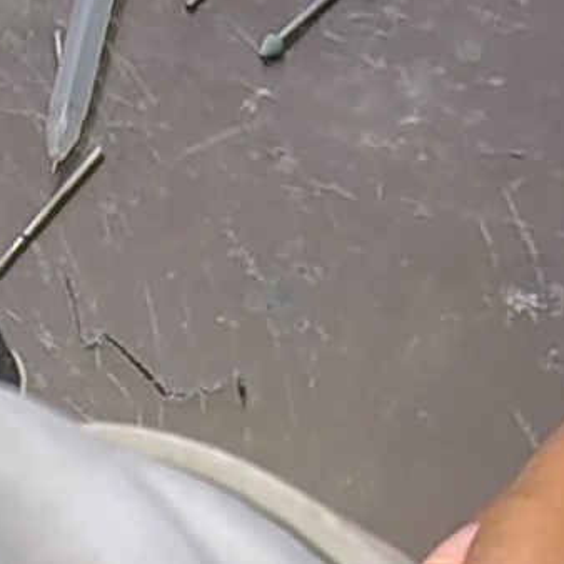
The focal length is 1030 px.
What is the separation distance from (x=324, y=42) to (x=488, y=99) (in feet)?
0.139

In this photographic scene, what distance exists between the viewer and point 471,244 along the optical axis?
24.1 cm

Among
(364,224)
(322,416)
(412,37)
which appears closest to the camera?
(322,416)

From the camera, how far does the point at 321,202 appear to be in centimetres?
24.3

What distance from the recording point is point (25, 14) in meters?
0.264

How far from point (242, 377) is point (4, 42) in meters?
0.110

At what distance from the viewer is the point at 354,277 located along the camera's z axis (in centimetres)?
23.5

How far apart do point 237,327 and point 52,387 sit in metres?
0.042

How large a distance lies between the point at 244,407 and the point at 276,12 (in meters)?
0.111

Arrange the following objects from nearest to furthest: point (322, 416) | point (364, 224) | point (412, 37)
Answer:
point (322, 416) → point (364, 224) → point (412, 37)

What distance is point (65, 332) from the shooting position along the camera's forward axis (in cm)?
22.0

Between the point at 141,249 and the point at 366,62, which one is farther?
the point at 366,62

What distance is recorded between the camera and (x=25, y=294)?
0.737 feet

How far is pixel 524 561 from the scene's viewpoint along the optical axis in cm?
12.7

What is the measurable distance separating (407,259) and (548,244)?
0.105ft

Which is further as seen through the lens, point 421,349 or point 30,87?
point 30,87

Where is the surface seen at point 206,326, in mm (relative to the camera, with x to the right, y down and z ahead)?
(-17, 10, 225)

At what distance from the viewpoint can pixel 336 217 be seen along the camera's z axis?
0.242 meters

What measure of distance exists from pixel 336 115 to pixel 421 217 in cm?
3.4

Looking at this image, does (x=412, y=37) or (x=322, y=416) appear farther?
(x=412, y=37)

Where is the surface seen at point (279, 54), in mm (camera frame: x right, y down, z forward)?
(-1, -56, 263)

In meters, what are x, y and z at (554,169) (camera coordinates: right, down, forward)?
(0.062, -0.026, 0.253)

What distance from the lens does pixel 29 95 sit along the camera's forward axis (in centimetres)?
25.1
